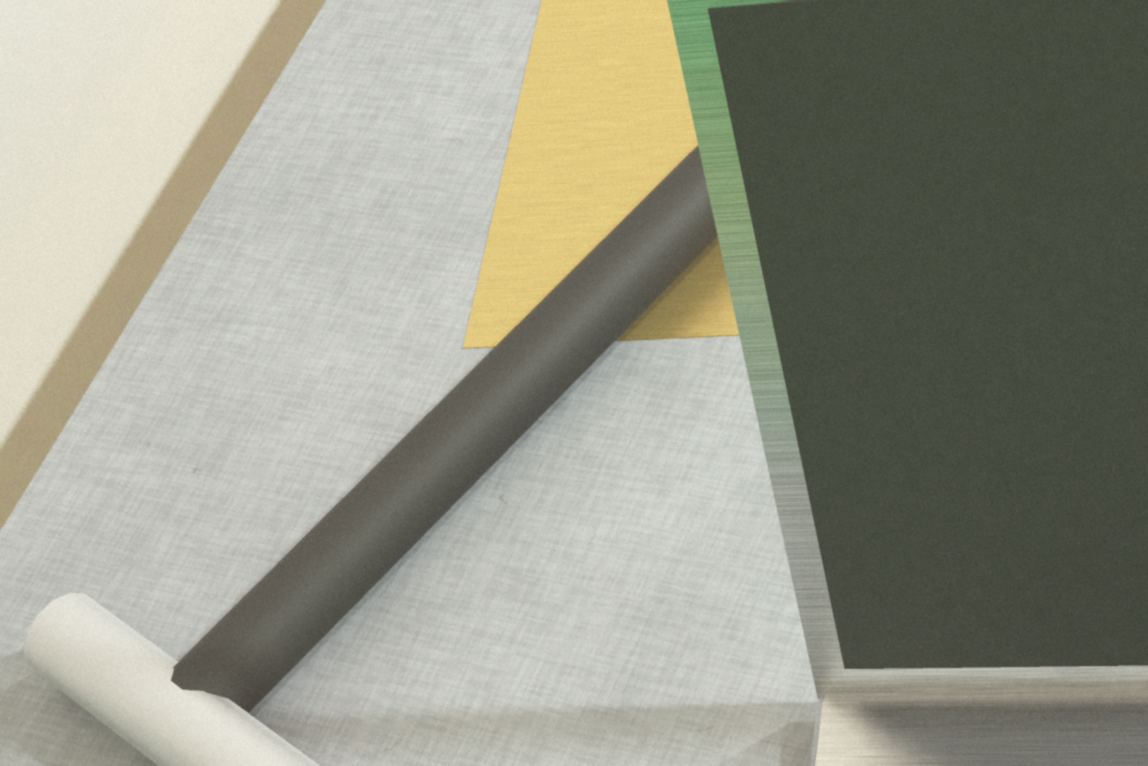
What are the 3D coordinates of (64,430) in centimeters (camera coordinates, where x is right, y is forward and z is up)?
(-16.2, 91.2, -1.5)

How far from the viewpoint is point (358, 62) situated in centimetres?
98.8

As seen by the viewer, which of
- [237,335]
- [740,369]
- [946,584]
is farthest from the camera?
[237,335]

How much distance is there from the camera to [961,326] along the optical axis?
0.678m

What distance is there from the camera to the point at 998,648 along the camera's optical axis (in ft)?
2.418

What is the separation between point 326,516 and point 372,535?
16 mm

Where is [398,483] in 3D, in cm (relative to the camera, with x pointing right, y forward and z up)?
(-5.1, 82.8, -2.9)

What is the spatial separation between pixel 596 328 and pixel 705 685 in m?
0.124

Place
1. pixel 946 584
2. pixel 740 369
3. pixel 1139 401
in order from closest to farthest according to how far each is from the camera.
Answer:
pixel 1139 401, pixel 946 584, pixel 740 369

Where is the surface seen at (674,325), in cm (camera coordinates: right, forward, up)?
(3.0, 87.3, 1.8)

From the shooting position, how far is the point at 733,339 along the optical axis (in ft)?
2.833

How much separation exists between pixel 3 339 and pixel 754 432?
0.954 feet

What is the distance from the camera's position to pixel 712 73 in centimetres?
65.1

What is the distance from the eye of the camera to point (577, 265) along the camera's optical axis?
0.867 metres

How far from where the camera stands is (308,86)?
98.7 cm

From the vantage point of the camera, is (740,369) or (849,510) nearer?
(849,510)

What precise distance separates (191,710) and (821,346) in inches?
8.59

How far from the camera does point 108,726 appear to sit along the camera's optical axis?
81.3cm

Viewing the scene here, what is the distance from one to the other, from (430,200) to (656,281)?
10.4 cm

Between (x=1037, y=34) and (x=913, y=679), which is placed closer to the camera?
(x=1037, y=34)

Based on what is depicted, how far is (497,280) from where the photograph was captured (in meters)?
0.904

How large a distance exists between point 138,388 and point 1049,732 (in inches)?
12.96

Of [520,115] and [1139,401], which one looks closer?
[1139,401]
